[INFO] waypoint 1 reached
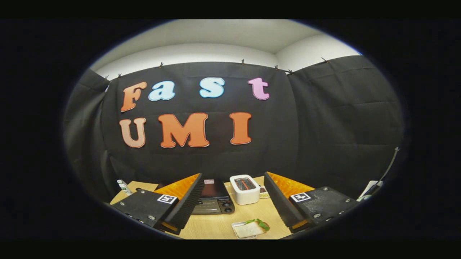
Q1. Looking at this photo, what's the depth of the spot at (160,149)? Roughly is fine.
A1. 84 cm

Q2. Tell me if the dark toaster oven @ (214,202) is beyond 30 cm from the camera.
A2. Yes

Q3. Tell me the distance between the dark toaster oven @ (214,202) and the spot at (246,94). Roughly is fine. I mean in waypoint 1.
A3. 102 cm

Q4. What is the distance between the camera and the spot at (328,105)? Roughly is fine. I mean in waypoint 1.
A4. 85 cm

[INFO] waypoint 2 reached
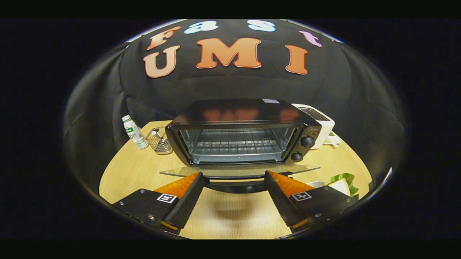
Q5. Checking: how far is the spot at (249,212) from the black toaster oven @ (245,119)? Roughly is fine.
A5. 27 cm

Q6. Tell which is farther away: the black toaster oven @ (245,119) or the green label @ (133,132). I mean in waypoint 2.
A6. The green label

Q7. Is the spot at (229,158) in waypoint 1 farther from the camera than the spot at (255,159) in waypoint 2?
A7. Yes

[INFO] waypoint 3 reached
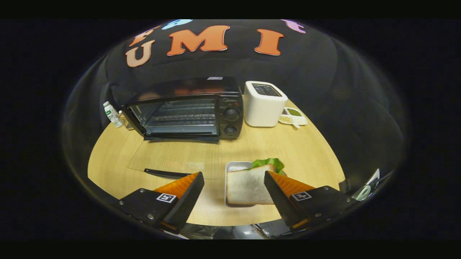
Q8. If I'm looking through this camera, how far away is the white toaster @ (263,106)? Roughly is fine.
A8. 37 cm

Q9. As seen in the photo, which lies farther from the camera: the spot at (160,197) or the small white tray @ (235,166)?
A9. The small white tray @ (235,166)

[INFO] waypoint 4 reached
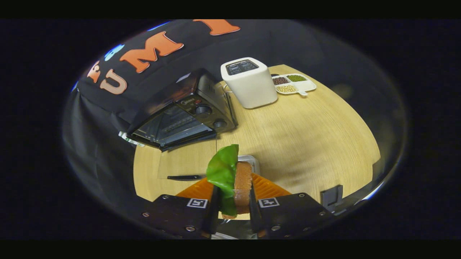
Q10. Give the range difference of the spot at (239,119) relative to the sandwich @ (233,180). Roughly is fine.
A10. 27 cm

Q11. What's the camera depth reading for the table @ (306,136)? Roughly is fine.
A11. 27 cm

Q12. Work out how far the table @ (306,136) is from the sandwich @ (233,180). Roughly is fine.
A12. 26 cm

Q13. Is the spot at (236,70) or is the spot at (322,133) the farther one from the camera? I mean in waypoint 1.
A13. The spot at (236,70)

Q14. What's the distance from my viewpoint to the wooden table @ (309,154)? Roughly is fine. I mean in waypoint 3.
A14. 37 cm

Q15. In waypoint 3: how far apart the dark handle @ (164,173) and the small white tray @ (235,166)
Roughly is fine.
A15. 21 cm

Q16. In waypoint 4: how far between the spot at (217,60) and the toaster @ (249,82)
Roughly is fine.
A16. 41 cm

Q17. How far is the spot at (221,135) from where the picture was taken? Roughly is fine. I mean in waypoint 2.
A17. 46 cm

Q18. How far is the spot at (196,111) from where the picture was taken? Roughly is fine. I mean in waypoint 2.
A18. 31 cm

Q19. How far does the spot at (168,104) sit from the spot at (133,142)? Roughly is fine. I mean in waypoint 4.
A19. 57 cm

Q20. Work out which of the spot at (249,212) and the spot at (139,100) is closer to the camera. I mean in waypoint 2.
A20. The spot at (249,212)

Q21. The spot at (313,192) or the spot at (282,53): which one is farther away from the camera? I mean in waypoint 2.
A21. The spot at (282,53)

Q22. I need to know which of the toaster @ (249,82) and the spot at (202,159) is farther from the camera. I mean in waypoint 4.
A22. The spot at (202,159)

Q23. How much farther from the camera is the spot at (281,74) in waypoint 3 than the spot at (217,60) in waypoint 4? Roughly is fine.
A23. 10 cm

